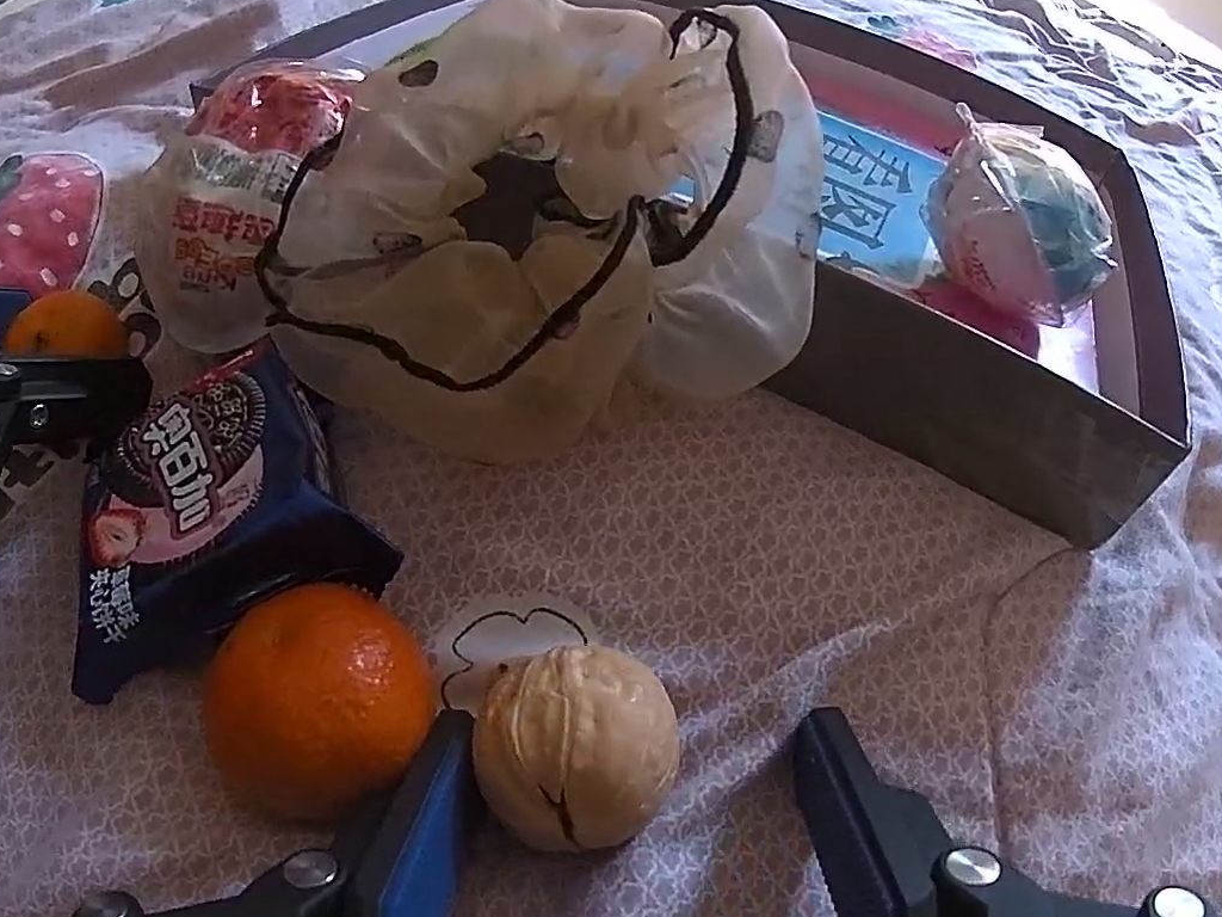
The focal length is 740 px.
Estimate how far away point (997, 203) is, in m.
0.151
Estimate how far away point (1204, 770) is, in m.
0.122
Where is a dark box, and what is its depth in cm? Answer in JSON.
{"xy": [1035, 441], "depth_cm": 14.2}
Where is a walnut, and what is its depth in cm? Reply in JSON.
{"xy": [578, 748], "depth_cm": 9.9}
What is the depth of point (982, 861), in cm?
7.3
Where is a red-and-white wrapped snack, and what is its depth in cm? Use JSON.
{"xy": [235, 203], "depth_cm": 12.2}
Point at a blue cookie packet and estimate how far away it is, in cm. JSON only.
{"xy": [205, 485], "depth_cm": 11.2}
